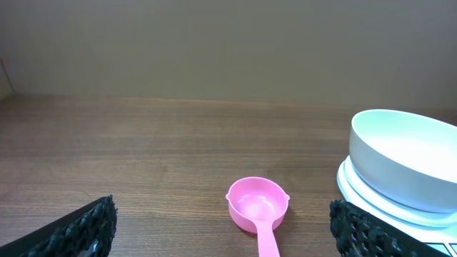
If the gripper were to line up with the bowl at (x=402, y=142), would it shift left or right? right
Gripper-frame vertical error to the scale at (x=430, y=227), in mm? down by 149 mm
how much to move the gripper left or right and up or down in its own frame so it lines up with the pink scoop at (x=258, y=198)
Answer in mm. right by 40 mm, then down by 153 mm
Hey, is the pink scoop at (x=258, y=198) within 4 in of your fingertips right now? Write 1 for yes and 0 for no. 0
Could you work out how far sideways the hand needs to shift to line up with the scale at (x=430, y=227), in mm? right by 236 mm
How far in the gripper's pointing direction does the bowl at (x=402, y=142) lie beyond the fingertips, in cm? 24.4 cm
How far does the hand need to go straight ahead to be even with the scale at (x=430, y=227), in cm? 12.0 cm
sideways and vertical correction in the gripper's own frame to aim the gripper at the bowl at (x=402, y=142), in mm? right by 272 mm, then down by 105 mm
